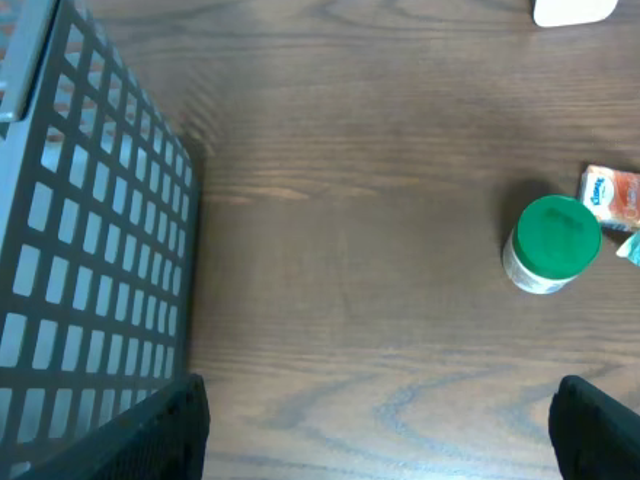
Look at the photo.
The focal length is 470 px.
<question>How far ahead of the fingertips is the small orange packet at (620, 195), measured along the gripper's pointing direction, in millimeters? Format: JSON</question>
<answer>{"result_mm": 348}</answer>
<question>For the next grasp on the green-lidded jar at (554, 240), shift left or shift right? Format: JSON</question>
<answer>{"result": "right"}</answer>
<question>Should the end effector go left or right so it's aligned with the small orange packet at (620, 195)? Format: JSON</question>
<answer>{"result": "right"}</answer>
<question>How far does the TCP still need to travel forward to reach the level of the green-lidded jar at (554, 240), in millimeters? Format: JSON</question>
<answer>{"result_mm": 258}</answer>
